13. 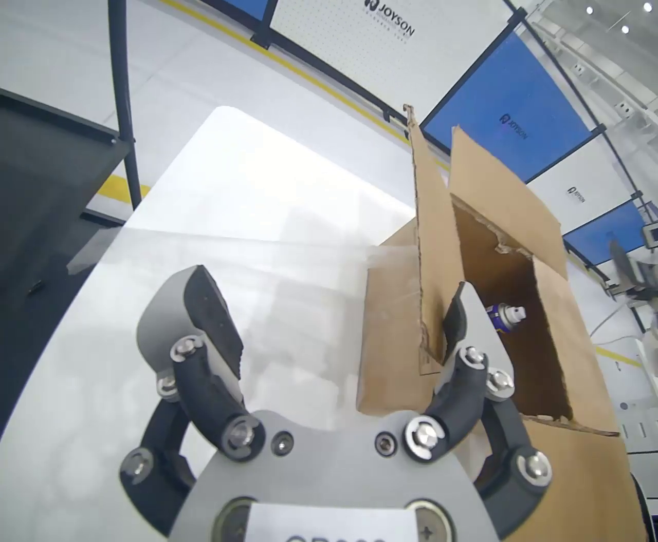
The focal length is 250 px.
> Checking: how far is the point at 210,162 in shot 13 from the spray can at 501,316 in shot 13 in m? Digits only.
0.469
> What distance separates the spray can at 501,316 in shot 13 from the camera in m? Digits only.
0.352
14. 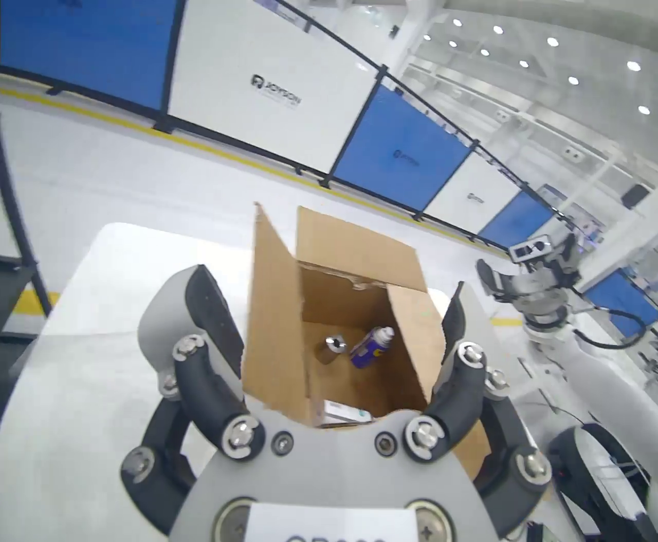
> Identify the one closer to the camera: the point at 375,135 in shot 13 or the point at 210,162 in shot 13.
point at 210,162 in shot 13
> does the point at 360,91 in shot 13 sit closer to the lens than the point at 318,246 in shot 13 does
No
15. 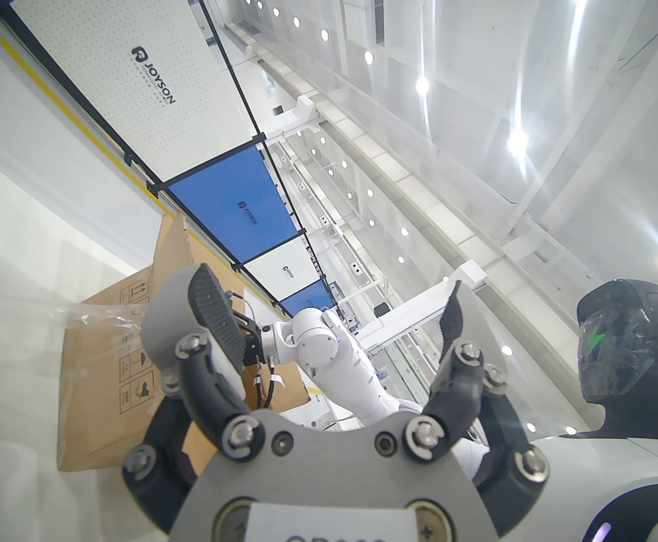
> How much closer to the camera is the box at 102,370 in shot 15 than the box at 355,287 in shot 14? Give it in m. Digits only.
0.160
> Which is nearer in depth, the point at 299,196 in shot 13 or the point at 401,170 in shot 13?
point at 299,196 in shot 13
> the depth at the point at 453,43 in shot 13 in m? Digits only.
1.732
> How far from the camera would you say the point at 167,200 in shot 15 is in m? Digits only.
2.462
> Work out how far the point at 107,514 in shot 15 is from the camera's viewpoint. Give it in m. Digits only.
0.269
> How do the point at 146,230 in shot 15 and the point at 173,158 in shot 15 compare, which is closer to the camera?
point at 146,230 in shot 15
